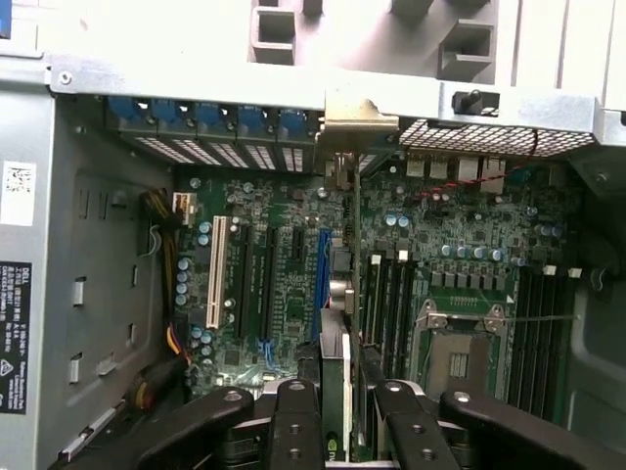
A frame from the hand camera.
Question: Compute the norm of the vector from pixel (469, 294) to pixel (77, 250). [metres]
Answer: 0.274

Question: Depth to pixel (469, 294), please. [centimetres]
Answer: 31.0

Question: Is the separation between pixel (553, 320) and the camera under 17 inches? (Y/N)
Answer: Y

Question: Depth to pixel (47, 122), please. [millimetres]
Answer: 159

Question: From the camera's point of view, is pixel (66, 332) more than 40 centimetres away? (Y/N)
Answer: N

